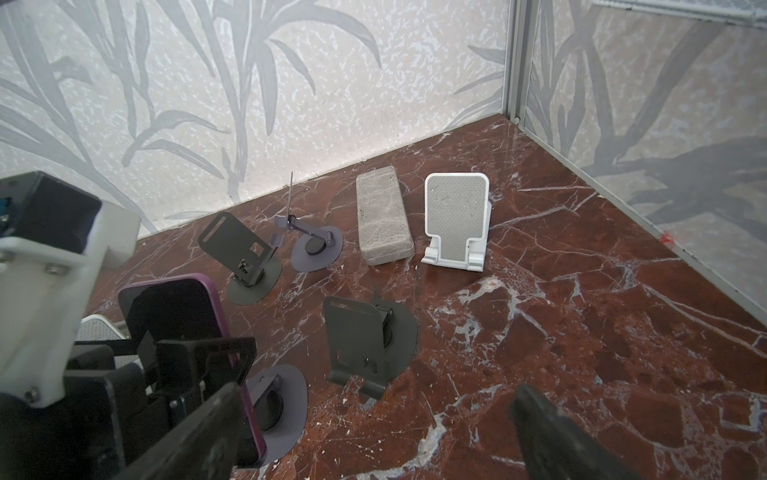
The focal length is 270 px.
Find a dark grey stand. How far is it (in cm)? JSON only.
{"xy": [371, 331], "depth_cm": 22.8}
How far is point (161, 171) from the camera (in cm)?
53.2
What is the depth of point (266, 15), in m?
0.412
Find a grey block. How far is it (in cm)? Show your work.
Location: (387, 245)
Endpoints: (358, 222), (404, 210)
Size in pixels = sqrt((404 - 358)^2 + (222 - 210)^2) = 48 px
True size ≈ 6.4 cm
Distance from the camera = focal length * true size / size in pixels = 270 * 6.4 / 48 = 36.0 cm
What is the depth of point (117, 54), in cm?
41.1
